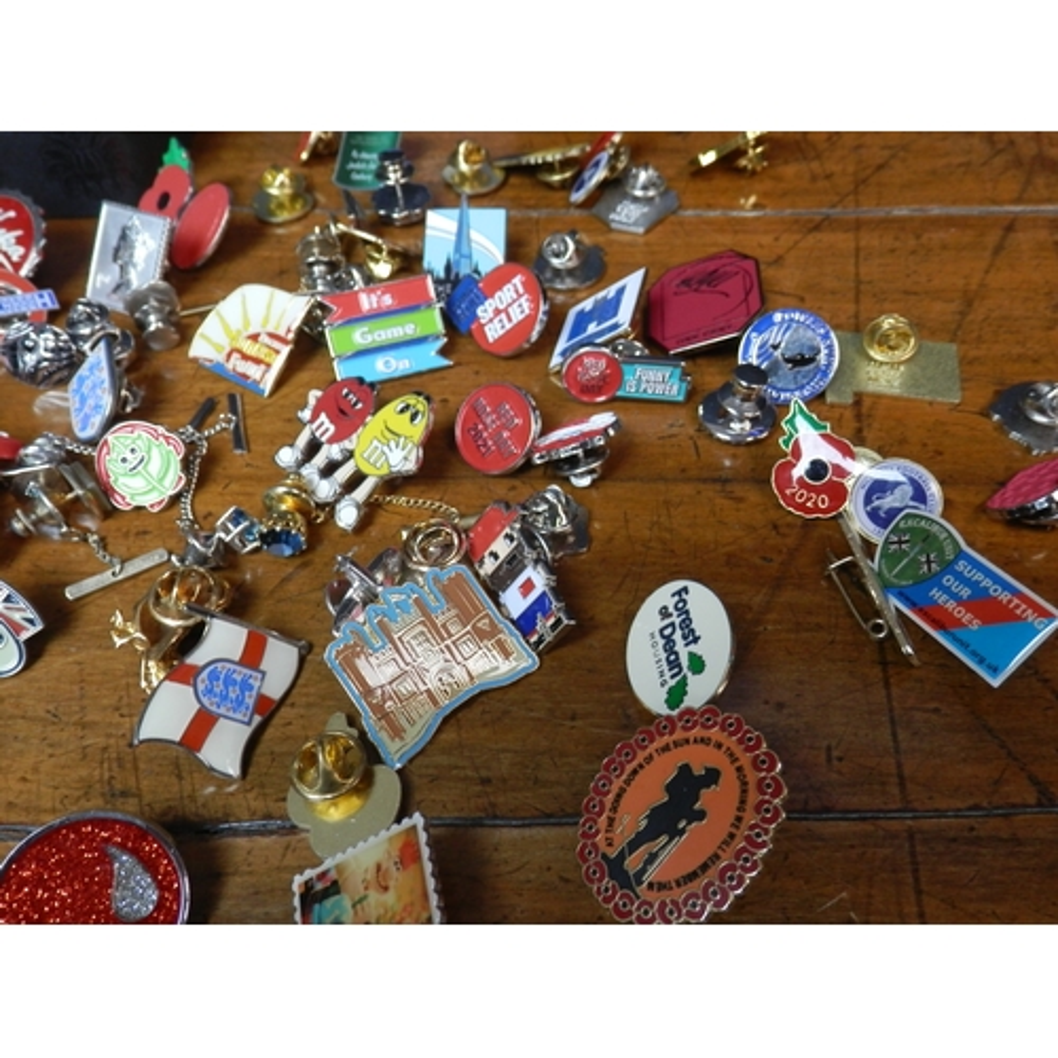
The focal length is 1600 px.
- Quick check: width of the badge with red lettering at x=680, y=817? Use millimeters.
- About 36 mm
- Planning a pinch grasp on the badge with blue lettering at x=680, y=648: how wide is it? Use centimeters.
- About 1.7 cm
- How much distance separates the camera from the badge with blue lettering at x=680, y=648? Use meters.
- About 0.260 m
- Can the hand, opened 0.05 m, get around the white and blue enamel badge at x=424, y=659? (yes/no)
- Yes
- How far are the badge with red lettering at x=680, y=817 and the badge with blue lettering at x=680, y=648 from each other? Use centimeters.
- About 2.8 cm
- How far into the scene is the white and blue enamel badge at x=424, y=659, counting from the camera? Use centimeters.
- About 26.8 cm
